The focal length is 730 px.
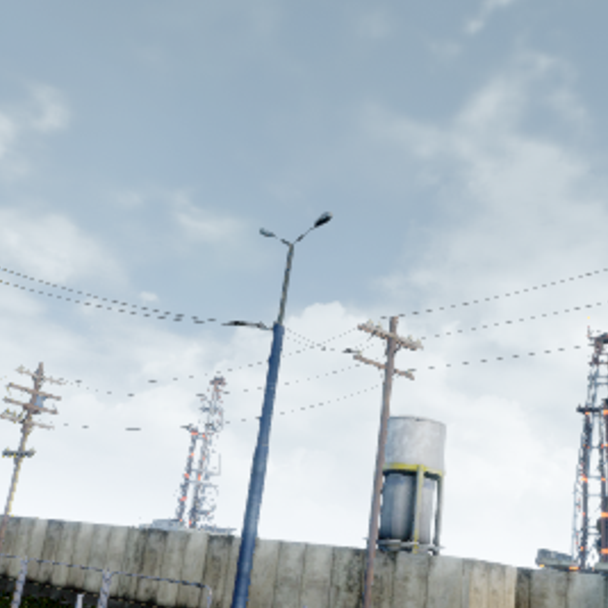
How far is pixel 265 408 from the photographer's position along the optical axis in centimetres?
1525

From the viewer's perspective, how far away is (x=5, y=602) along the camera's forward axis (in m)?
29.3

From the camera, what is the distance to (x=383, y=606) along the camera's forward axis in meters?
22.0

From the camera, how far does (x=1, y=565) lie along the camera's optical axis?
35827 mm

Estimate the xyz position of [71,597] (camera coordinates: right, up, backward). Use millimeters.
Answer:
(-10124, -13219, -31538)

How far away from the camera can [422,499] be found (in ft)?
142

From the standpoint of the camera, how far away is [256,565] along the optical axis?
25780 millimetres

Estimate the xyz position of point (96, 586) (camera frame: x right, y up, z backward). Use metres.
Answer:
(-8.83, -12.44, -30.84)

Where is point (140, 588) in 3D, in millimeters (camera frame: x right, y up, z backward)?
(-6613, -11887, -29134)

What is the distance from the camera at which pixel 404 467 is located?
4349 centimetres

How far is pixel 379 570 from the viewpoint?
22.6 metres

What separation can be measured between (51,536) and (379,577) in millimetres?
18504

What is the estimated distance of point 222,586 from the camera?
2645 centimetres
